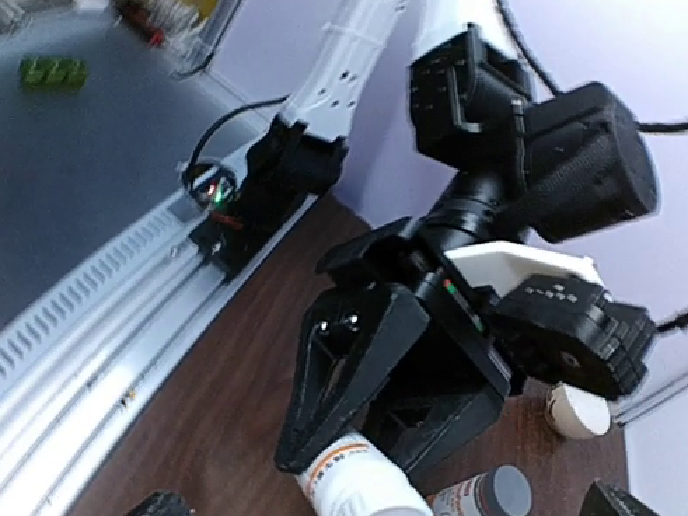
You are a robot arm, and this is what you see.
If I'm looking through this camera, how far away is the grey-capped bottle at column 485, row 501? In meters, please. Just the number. 0.365
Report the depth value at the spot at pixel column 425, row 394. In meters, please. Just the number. 0.211
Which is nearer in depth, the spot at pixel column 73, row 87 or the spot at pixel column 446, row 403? spot at pixel column 446, row 403
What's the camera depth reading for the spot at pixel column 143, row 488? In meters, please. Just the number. 0.314
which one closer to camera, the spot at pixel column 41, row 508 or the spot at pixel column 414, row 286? spot at pixel column 414, row 286
